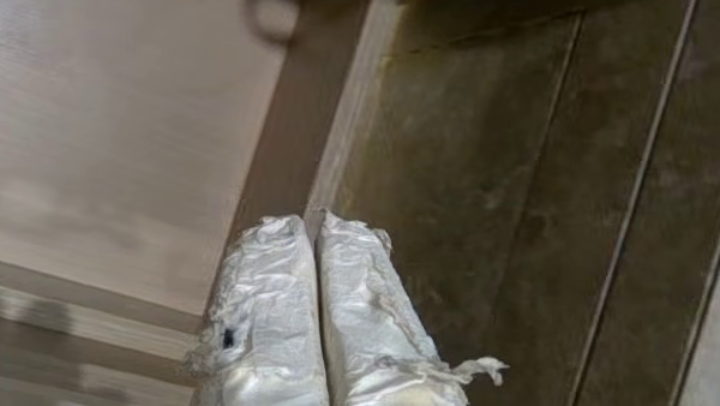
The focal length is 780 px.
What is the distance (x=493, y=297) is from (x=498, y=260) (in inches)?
0.96

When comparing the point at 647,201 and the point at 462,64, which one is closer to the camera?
the point at 647,201

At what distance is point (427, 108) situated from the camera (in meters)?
0.618

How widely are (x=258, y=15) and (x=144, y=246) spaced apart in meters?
0.189

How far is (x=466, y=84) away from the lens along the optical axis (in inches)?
23.08

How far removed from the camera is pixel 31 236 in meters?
0.500

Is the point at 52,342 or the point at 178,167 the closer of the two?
the point at 52,342

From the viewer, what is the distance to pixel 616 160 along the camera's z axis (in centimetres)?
44.7

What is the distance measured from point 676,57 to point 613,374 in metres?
0.170

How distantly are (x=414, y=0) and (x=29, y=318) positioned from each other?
40.0 cm

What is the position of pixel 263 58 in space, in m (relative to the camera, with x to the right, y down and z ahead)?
(-0.074, -0.105, 0.578)

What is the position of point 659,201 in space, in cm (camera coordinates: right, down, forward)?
(14.8, 0.1, 41.5)

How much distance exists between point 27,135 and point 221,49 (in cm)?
15.2

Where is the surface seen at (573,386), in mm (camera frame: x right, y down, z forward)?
(111, 98, 417)

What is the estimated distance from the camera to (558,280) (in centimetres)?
45.0

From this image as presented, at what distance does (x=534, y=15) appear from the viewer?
0.549 metres

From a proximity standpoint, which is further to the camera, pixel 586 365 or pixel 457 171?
pixel 457 171

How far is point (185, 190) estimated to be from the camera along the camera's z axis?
553mm

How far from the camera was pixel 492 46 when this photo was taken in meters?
0.576

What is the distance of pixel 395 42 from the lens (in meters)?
0.699

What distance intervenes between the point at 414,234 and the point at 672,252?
0.209 m
